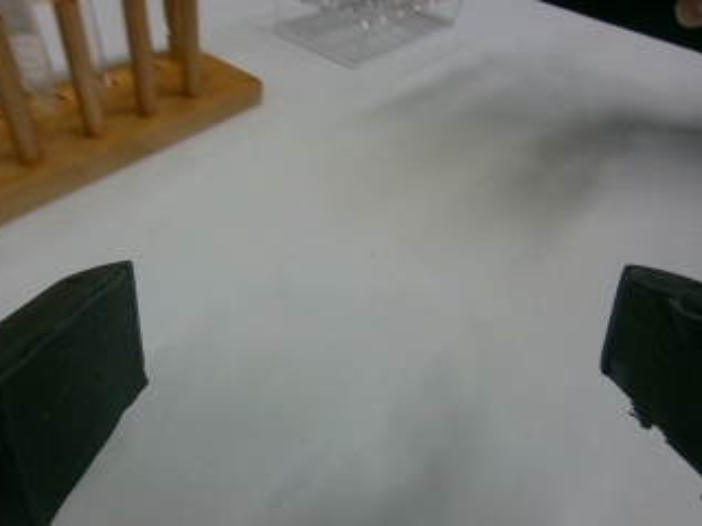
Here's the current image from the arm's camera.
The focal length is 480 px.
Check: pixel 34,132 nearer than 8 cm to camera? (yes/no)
no
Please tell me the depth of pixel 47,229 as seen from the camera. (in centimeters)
about 19.1 cm
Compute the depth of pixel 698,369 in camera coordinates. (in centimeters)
about 7.0 cm
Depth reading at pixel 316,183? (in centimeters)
about 24.2 cm
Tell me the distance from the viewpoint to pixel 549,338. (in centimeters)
about 19.4 cm
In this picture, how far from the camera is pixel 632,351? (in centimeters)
about 8.2 cm
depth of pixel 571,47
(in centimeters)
about 44.7 cm
